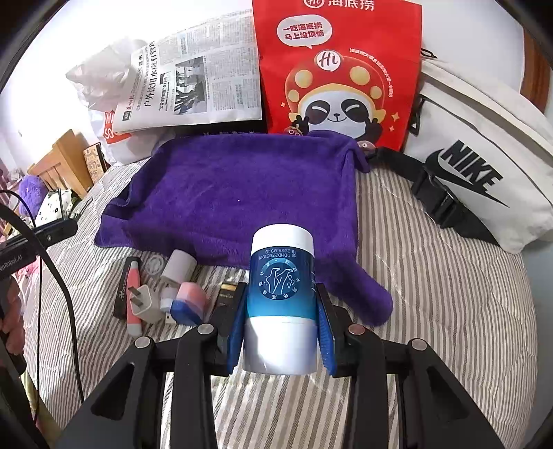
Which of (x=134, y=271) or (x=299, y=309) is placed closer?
(x=299, y=309)

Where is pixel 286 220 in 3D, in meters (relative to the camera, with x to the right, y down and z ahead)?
(0.006, -0.015, 0.236)

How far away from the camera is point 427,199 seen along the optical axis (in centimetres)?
23.0

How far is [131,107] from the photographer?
0.822ft

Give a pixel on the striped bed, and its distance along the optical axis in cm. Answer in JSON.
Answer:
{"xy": [432, 276], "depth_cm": 18.1}

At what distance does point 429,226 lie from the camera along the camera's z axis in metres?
0.223

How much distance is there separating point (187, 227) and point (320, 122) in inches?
9.45

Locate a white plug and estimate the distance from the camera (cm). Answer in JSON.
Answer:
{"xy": [144, 301], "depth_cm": 16.2}

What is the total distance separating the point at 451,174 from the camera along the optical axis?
218 mm

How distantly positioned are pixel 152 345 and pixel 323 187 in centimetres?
24.9

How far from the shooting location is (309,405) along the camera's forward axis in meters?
0.125

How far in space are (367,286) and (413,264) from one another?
0.083 meters

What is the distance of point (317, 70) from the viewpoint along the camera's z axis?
0.743 feet

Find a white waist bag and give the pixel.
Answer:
[484,165]

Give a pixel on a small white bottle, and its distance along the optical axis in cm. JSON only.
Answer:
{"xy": [177, 266], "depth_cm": 18.5}

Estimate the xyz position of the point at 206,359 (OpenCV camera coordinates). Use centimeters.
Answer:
(-2.6, 4.4, 6.2)

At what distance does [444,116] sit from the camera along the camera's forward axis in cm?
19.0

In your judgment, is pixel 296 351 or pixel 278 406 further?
pixel 278 406

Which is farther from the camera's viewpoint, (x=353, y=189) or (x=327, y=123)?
(x=327, y=123)

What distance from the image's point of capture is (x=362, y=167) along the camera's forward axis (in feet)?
0.923

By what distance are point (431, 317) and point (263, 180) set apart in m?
0.261
